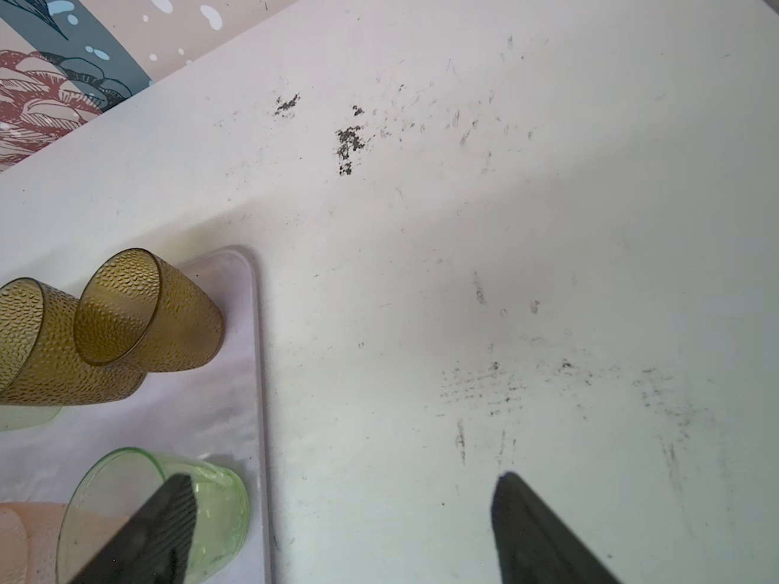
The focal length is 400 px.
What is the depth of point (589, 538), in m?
0.191
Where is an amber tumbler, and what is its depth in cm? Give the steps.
Position in the image: (47, 377)
Opposite edges: (50, 287), (50, 405)
Size in pixels = 405 - 287 = 118 px
Actual size ≈ 7.3 cm
Depth = focal length · actual size / size in pixels = 400 · 7.3 / 118 = 24.7 cm
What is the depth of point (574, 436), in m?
0.207
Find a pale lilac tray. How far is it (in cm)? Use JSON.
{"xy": [193, 414], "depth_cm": 29.7}
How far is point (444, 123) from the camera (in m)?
0.311
